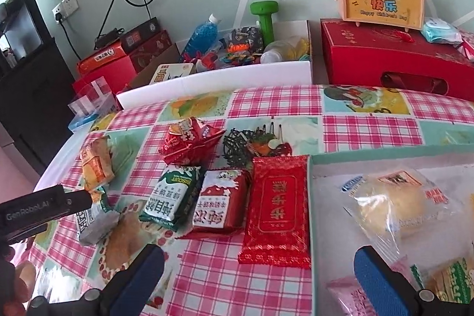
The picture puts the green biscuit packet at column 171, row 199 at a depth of 8 inches.
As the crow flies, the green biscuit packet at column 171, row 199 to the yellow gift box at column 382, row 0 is 22 inches.
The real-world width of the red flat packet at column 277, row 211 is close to 2 inches.
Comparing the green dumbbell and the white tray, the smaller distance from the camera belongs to the white tray.
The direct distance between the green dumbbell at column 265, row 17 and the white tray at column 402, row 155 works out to 19 inches.
